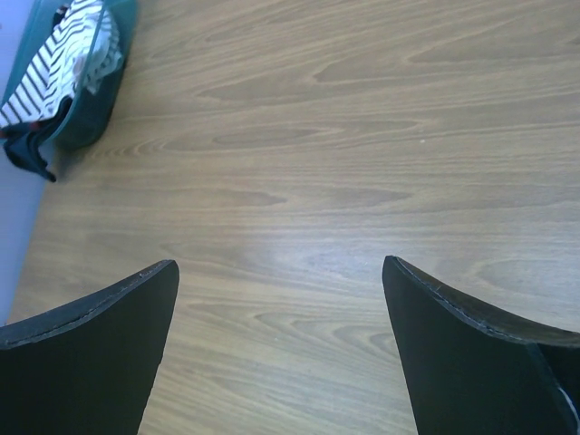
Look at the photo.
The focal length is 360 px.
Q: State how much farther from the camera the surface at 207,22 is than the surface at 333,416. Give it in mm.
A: 220 millimetres
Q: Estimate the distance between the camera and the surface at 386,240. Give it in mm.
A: 334 millimetres
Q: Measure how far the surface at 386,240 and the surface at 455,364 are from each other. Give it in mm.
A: 255 millimetres
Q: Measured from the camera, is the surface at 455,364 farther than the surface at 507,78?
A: no
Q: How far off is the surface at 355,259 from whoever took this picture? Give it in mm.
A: 344 millimetres
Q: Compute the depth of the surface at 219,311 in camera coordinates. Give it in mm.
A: 407 millimetres
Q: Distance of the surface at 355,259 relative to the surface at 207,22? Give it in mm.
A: 435 millimetres
